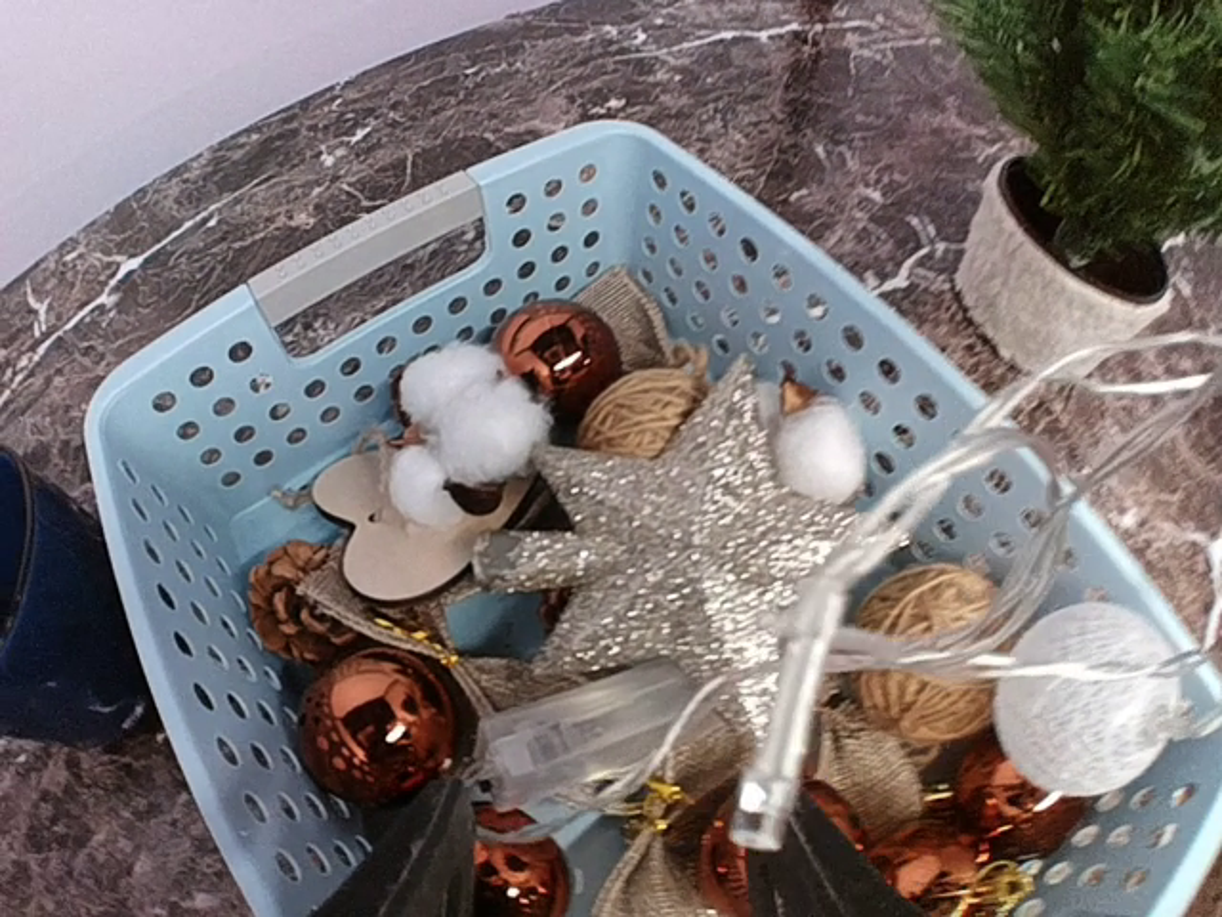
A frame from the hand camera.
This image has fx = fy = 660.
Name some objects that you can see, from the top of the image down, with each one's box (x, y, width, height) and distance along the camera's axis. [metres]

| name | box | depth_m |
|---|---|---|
| blue plastic basket | [86, 122, 1136, 795] | 0.186 |
| shiny copper bauble | [496, 302, 126, 120] | 0.213 |
| white cotton boll | [399, 344, 107, 84] | 0.189 |
| twine ball | [577, 348, 131, 110] | 0.184 |
| silver glitter star | [475, 359, 378, 375] | 0.158 |
| white cotton boll | [430, 376, 122, 109] | 0.180 |
| white cotton boll | [756, 380, 25, 56] | 0.208 |
| white cotton boll | [773, 397, 94, 107] | 0.184 |
| white cotton boll | [388, 445, 76, 84] | 0.186 |
| dark blue cup | [0, 447, 151, 298] | 0.143 |
| wooden ornament | [311, 451, 218, 151] | 0.184 |
| brown pine cone | [248, 541, 111, 124] | 0.177 |
| twine ball | [857, 564, 140, 181] | 0.159 |
| white round ornament | [995, 602, 185, 195] | 0.116 |
| shiny copper bauble | [300, 648, 156, 158] | 0.157 |
| shiny copper bauble | [955, 734, 133, 126] | 0.141 |
| shiny copper bauble | [869, 821, 118, 92] | 0.138 |

